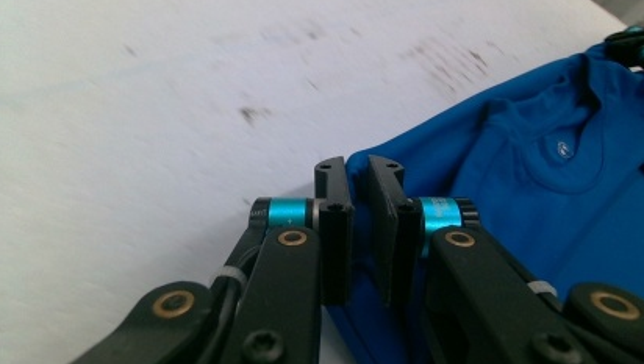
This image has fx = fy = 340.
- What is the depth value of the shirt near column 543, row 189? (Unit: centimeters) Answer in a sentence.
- In this image, the depth of the shirt near column 543, row 189 is roughly 18.4 centimeters.
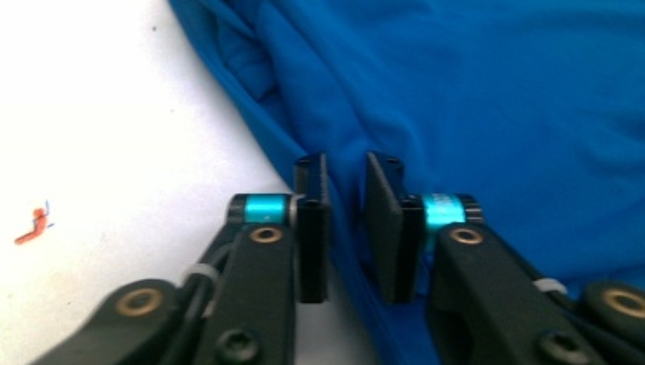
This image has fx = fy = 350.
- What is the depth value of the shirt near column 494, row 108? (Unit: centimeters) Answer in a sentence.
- In this image, the depth of the shirt near column 494, row 108 is roughly 13.4 centimeters.
